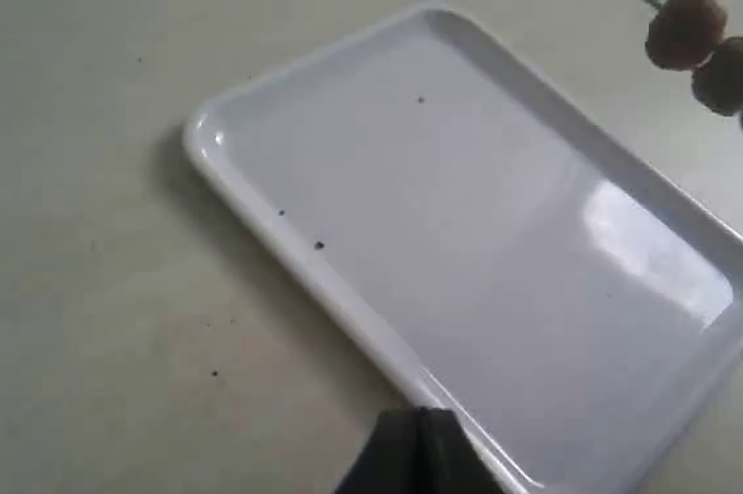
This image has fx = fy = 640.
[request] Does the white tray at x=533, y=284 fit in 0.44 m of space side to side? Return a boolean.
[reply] True
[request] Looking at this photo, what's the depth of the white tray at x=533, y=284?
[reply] Seen from the camera, the white tray at x=533, y=284 lies at a depth of 309 mm.
